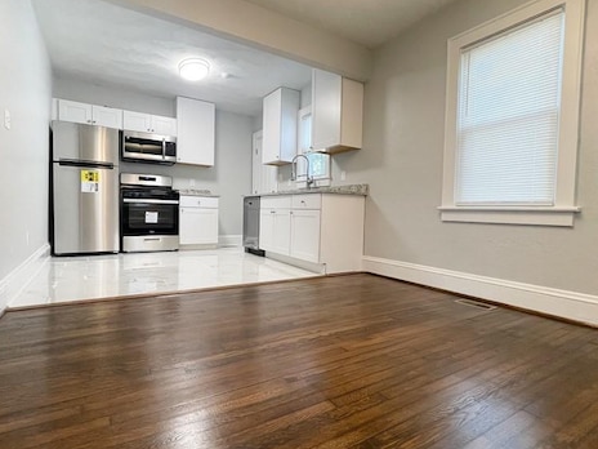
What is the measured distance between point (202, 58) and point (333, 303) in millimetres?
3376

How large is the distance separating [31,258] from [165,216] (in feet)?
6.92

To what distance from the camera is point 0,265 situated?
85.7 inches

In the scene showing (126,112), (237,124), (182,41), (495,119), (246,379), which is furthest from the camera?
(237,124)

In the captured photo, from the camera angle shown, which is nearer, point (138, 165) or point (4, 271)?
point (4, 271)

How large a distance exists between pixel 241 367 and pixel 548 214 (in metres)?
2.20

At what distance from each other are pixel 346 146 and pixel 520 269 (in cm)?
223

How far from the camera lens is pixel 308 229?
3.71 m

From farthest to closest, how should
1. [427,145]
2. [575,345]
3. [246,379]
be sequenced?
[427,145], [575,345], [246,379]

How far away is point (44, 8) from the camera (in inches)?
128

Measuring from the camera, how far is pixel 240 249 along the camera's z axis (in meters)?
5.93

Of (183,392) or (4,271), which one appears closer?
(183,392)

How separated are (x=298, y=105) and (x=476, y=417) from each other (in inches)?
190

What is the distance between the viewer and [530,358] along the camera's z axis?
4.98 feet

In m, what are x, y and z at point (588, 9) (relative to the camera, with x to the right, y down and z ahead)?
(1.84, -1.37, 1.99)

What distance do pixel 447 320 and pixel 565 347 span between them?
0.60 m

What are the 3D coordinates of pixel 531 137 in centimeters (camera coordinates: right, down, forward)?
(170, -63, 231)

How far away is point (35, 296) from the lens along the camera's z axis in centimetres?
248

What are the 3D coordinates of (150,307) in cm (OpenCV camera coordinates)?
(-98, 55, 228)

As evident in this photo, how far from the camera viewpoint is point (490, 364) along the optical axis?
1.45m

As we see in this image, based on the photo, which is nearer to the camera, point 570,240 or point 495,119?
point 570,240

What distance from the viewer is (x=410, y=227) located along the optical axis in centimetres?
324

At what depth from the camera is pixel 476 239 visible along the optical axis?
2652 millimetres
